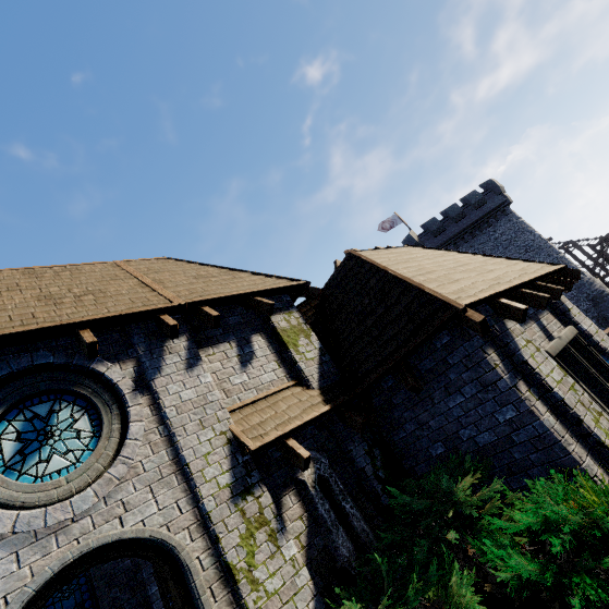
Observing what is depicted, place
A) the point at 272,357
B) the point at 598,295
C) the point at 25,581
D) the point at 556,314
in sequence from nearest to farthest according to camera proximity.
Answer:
the point at 25,581, the point at 272,357, the point at 556,314, the point at 598,295

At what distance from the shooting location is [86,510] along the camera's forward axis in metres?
4.44

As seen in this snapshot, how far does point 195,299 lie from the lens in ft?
22.6

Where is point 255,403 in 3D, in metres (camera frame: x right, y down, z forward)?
(-0.95, 1.91, 6.68)

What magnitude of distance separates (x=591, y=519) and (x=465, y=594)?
1603 mm

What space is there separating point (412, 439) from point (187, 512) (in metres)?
4.39

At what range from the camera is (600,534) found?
371 centimetres

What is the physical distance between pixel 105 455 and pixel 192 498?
55.1 inches

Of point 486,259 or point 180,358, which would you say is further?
point 486,259

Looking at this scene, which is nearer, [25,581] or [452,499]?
[25,581]

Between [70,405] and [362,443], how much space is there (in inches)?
205

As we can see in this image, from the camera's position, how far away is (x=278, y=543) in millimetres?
5166

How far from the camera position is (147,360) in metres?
5.98

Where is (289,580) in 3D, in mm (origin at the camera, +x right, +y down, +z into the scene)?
(-225, 3872, 4937)

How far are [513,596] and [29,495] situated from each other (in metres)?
5.88

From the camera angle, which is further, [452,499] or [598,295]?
[598,295]

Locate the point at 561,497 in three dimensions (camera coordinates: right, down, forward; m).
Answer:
(3.25, 2.45, 4.55)

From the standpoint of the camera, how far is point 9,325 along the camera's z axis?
16.9 feet

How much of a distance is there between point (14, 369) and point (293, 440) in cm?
439

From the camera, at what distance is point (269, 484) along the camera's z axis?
586 centimetres

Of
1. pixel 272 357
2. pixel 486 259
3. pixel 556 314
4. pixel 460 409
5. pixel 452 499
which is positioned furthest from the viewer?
pixel 486 259

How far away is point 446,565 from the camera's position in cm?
434

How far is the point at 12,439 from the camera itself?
15.5 feet
